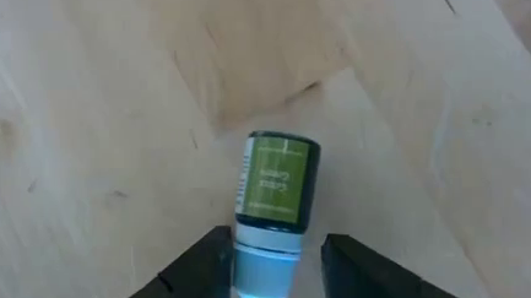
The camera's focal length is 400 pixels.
The bottle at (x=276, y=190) is located 1.9 cm from the end effector's fingertips.
